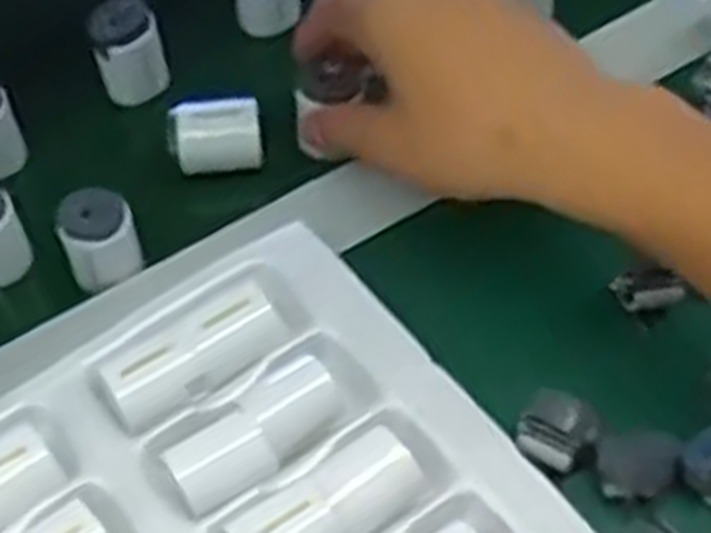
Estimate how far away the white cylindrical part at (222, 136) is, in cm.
56.7
